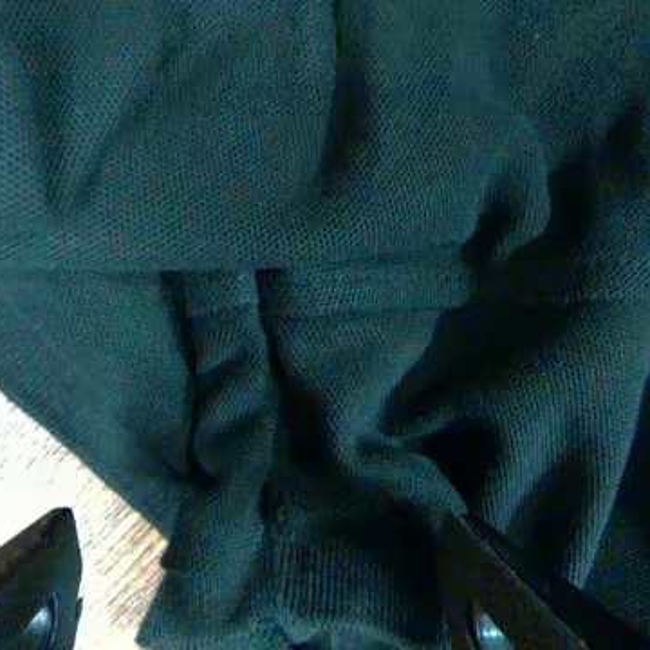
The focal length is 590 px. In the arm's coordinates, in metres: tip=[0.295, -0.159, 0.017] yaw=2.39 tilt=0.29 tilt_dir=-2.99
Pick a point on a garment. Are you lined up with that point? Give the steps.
Garment: at (392, 262)
Where the gripper would land: (258, 498)
Error right in the image ≈ 0.026 m
Error up in the image ≈ 0.043 m
Image right, in the arm's axes = (cos(yaw), sin(yaw)) = (cos(2.39), sin(2.39)) = (-0.731, 0.683)
Image up, in the arm's axes = (-sin(yaw), cos(yaw)) = (-0.683, -0.731)
Move = error right × image right + error up × image up = 0.026 × (-0.731, 0.683) + 0.043 × (-0.683, -0.731) = (-0.048, -0.014) m
Goal = tip + move = (0.295, -0.159) + (-0.048, -0.014) = (0.247, -0.173) m
Length of the move = √((-0.048)² + (-0.014)²) = 0.050 m
Lined up (within 0.02 m)? 0.050 ≥ 0.02, so no
